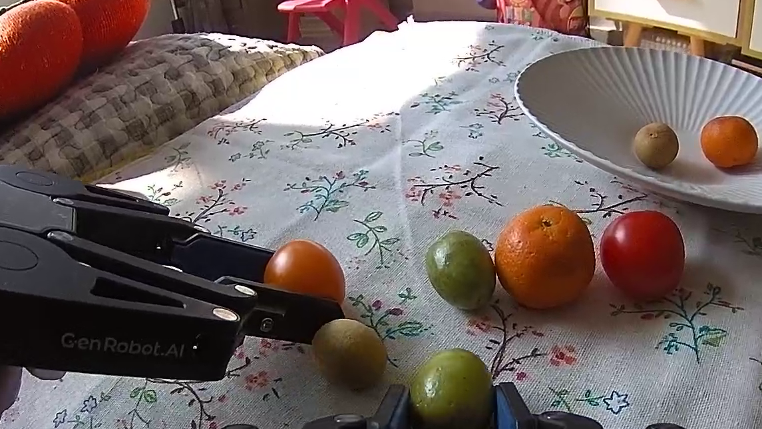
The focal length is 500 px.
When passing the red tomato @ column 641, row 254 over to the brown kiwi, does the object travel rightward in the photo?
No.

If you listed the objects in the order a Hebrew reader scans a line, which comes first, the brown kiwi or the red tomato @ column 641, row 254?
The red tomato.

